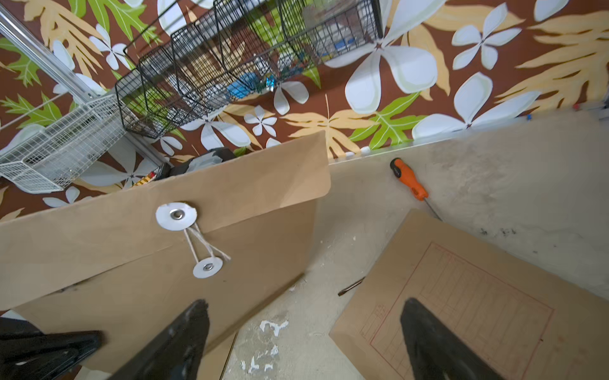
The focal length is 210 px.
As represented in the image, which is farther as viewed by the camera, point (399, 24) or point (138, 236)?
point (399, 24)

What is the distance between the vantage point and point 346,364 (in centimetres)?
30.9

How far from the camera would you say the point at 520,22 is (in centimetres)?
35.5

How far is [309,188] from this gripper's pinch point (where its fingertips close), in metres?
0.116

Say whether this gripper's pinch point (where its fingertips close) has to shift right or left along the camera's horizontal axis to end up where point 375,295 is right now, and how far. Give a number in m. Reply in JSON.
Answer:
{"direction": "right", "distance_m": 0.111}

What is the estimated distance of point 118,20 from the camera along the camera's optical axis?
1.586ft

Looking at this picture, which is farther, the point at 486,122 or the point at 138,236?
the point at 486,122

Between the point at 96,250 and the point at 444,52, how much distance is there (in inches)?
22.02

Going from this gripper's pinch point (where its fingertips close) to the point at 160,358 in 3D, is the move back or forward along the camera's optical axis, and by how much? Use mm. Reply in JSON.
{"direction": "back", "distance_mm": 30}

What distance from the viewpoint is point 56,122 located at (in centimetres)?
57.8

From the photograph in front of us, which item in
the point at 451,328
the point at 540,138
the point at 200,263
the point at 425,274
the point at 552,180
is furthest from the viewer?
the point at 540,138

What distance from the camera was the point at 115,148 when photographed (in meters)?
0.717

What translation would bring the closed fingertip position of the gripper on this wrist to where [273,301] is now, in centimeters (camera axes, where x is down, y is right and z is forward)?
(15.5, -5.9, 32.5)

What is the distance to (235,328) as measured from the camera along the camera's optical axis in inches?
15.68

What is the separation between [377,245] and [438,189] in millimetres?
159

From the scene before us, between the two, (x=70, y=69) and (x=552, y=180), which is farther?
(x=70, y=69)

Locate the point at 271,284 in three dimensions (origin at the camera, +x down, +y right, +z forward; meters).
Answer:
(0.147, -0.052, 0.354)

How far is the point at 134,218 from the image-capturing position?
14.3 centimetres

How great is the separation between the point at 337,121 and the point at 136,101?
1.900 ft

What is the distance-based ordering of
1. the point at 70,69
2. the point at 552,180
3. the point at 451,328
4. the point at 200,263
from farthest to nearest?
1. the point at 70,69
2. the point at 552,180
3. the point at 451,328
4. the point at 200,263

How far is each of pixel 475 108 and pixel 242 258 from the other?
551 mm

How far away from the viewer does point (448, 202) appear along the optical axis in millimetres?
390

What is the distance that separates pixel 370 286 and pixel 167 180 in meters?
0.317

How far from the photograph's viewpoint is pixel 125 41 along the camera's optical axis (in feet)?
1.699

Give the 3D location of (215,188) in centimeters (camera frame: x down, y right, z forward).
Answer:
(0.0, -6.6, 16.2)

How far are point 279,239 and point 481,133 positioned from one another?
479mm

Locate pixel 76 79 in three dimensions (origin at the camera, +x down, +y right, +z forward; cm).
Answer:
(-30.0, -66.5, 62.6)
